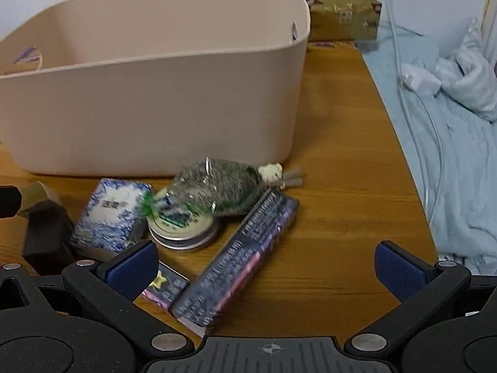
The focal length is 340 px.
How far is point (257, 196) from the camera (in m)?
0.234
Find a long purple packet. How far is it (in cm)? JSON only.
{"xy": [204, 299], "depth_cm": 18.1}
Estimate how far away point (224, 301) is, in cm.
18.1
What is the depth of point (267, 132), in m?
0.242
